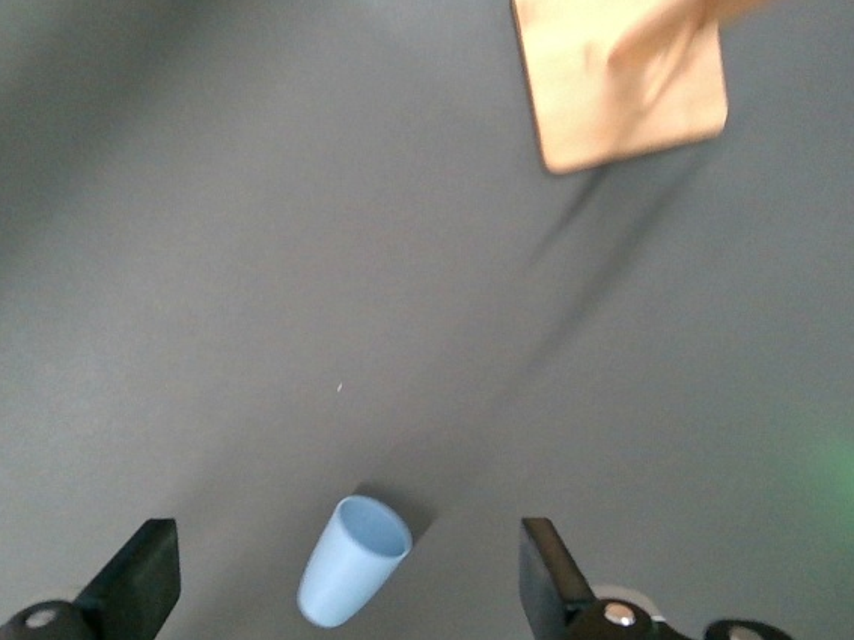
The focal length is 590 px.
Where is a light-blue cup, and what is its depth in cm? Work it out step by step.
Pixel: (333, 586)
Edges: (305, 618), (389, 507)
Apparent size = sqrt((389 - 305)^2 + (618 - 507)^2) = 139 px
Actual size ≈ 13.4 cm
Distance from the camera = focal length * actual size / apparent size = 590 * 13.4 / 139 = 56.9 cm
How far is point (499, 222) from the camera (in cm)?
52.4
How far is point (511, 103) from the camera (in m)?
0.504
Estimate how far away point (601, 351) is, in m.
0.548
